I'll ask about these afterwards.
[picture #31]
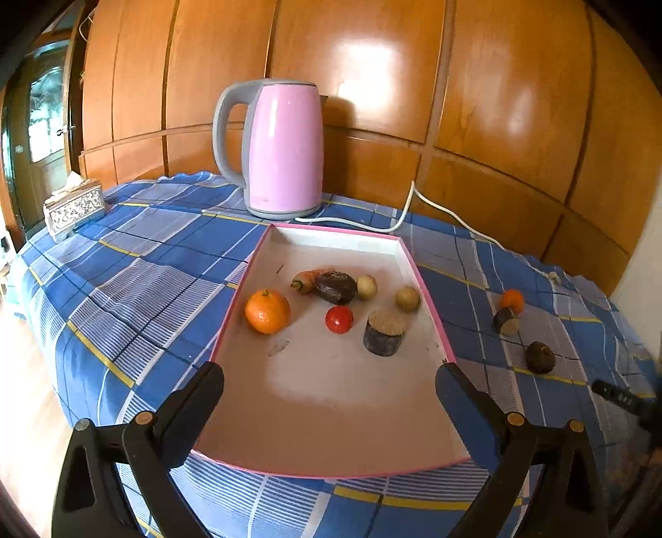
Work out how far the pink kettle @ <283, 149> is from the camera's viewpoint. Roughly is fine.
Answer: 13 inches
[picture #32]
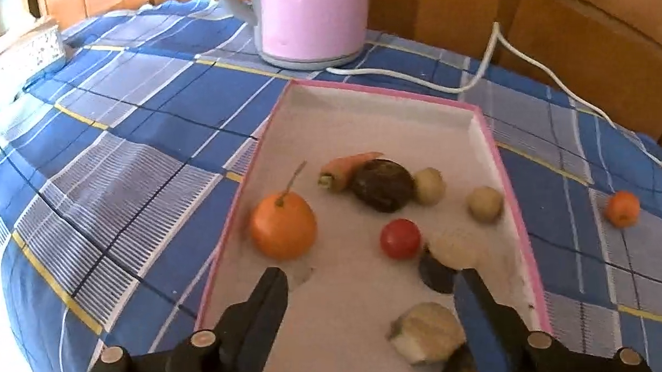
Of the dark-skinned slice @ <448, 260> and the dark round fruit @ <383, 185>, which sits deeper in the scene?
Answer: the dark round fruit
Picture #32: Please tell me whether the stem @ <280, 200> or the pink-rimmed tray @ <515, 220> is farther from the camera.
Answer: the pink-rimmed tray
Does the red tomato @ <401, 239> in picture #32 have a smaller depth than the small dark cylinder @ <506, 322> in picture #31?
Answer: yes
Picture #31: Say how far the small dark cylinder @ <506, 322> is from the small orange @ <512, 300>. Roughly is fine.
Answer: 2 inches
